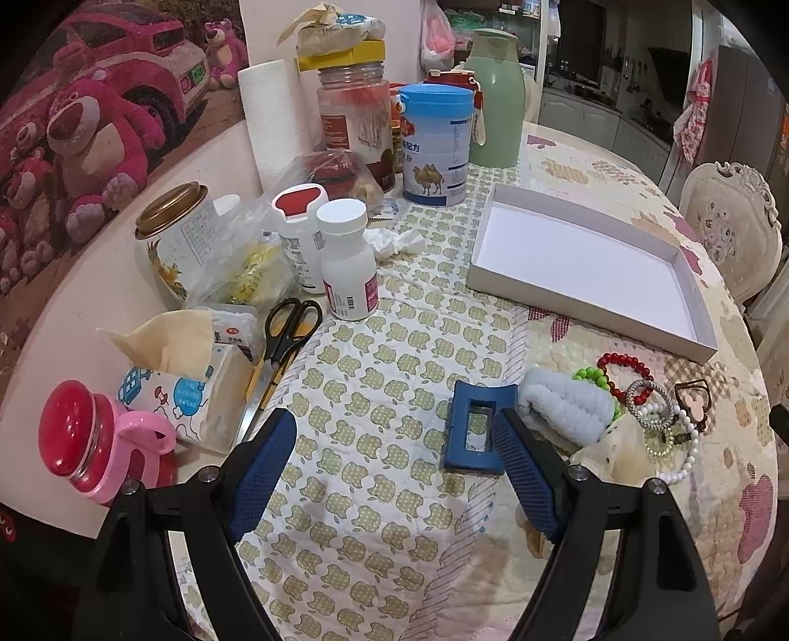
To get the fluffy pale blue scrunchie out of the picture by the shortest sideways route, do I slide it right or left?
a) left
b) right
b)
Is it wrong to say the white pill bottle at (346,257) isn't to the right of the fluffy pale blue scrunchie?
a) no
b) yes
a)
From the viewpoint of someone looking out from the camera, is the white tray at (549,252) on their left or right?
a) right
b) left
a)
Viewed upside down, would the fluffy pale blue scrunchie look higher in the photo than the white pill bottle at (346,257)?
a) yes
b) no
a)
